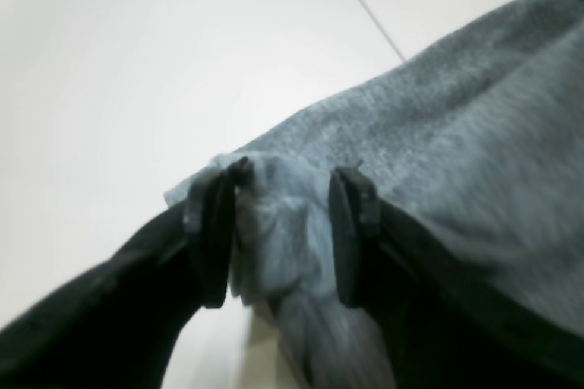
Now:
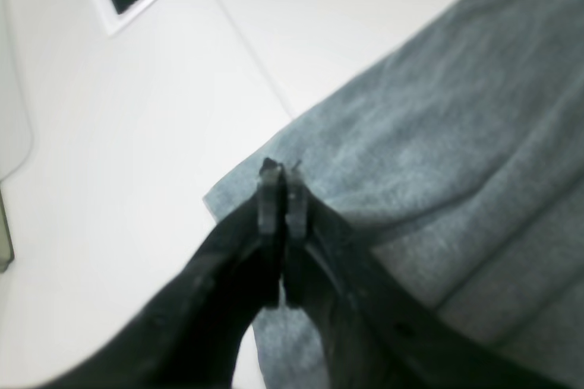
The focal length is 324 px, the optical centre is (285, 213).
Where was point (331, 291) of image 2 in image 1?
on the gripper
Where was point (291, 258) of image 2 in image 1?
on the gripper
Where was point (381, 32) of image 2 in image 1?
out of view
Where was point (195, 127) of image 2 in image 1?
out of view
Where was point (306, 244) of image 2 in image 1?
on the gripper
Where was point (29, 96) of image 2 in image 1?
out of view
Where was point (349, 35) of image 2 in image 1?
out of view
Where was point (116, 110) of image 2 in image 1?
out of view
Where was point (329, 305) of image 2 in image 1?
on the gripper
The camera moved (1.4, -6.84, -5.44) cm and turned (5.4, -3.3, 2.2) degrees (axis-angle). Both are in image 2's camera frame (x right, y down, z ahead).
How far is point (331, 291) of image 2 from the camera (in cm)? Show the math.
Match in image 1: it moves with the camera, so can't triangulate
Depth by eye ~ 7.5 cm
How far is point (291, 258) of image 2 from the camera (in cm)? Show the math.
Match in image 1: it moves with the camera, so can't triangulate
Depth by eye ~ 8.8 cm
